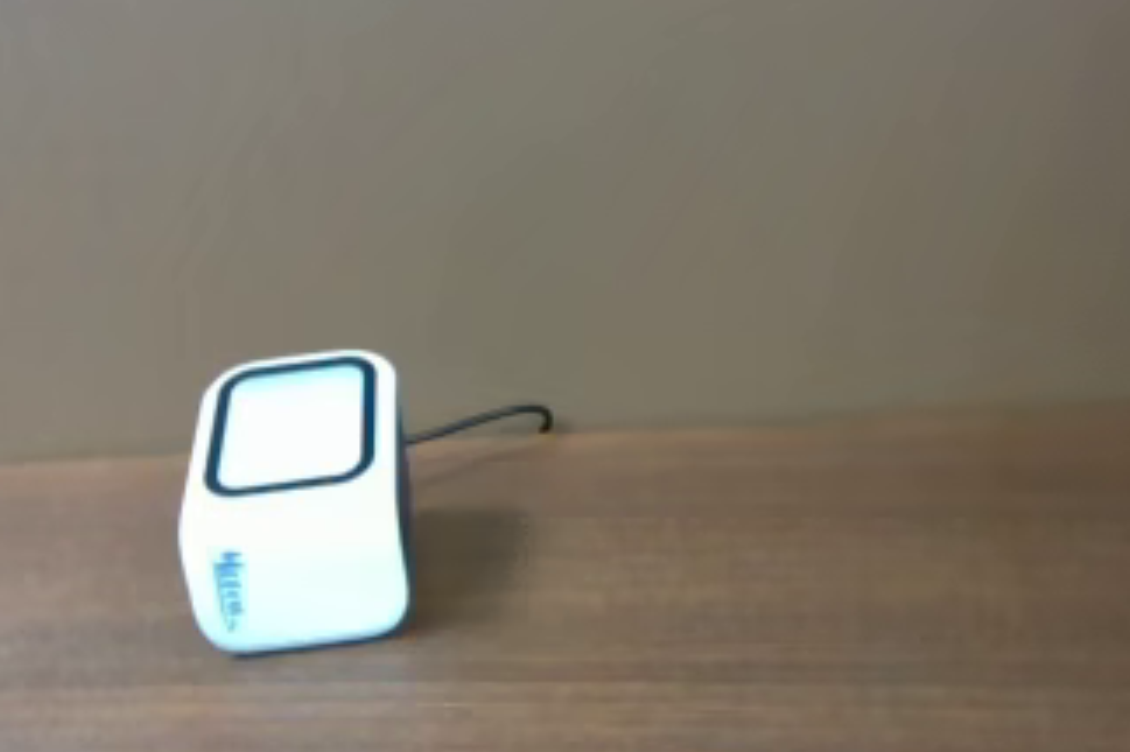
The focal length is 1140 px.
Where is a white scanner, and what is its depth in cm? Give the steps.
Location: (292, 505)
Edges: (183, 510), (407, 493)
Size in the image = √((407 - 183)² + (510 - 493)²) = 225 px
Physical size ≈ 9.1 cm
Depth = focal length · physical size / size in the image = 1140 · 9.1 / 225 = 46.1 cm
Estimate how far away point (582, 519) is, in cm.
54.3
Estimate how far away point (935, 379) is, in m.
0.605
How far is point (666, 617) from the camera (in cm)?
46.1
